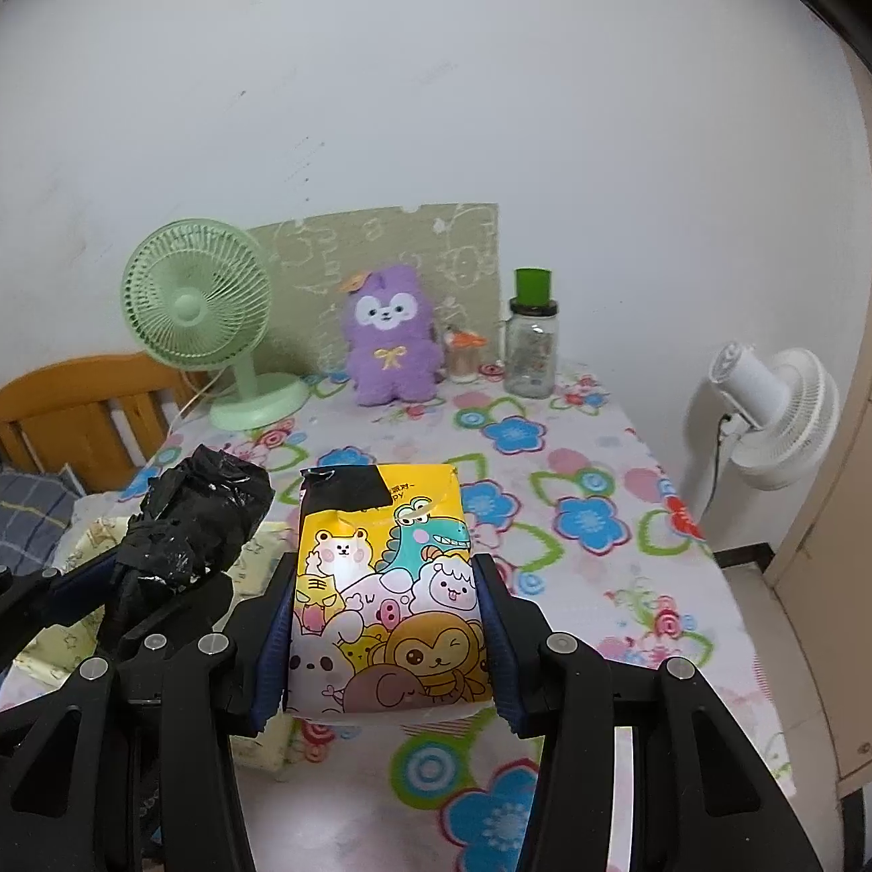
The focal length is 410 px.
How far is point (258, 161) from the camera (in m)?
0.52
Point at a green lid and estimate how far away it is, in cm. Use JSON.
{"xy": [532, 283], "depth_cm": 49.9}
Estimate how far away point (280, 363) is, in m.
0.74
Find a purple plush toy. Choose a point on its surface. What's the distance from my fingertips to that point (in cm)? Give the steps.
Where the fingertips would meet: pixel (388, 573), depth: about 12.9 cm
Purple plush toy: pixel (394, 358), depth: about 57.8 cm
Forward = object depth - fingertip depth = 57.8 - 12.9 = 44.9 cm
Right of the fingertips: about 1.2 cm
Down from the fingertips: about -18.0 cm
Distance = sqrt(forward^2 + right^2 + down^2) = sqrt(44.9^2 + 1.2^2 + (-18.0)^2) = 48.4 cm
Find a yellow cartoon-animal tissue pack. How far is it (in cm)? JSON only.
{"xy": [387, 625], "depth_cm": 9.2}
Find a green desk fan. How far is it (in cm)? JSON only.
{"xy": [196, 283], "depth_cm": 43.8}
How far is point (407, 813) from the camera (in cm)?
18.6
